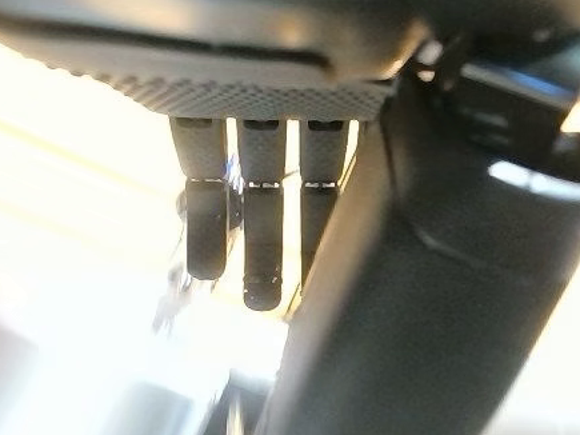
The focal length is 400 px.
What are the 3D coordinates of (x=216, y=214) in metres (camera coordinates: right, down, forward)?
(-0.025, -0.001, 0.137)

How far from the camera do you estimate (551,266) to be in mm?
51

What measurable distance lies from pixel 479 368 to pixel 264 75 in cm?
5.3

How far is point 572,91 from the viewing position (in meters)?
0.050

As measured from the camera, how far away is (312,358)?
0.065 metres

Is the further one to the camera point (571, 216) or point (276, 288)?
point (276, 288)

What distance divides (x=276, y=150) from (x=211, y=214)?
1.24 inches

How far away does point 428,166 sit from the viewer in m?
0.052

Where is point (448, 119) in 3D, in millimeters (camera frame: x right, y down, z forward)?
(21, -13, 53)

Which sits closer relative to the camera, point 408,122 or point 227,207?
point 408,122

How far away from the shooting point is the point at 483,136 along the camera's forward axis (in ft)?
0.173

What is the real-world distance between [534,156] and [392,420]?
0.044m

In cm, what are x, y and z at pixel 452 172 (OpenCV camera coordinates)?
(2.1, -0.6, 5.1)

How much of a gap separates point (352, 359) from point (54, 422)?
0.844ft

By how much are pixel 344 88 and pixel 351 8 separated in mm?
20

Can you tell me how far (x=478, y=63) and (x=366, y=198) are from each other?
22mm

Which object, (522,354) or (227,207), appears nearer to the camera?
(522,354)

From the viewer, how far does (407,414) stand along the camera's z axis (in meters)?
0.060

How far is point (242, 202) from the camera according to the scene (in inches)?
5.70

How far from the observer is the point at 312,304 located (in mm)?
68

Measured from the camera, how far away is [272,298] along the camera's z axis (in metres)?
0.150
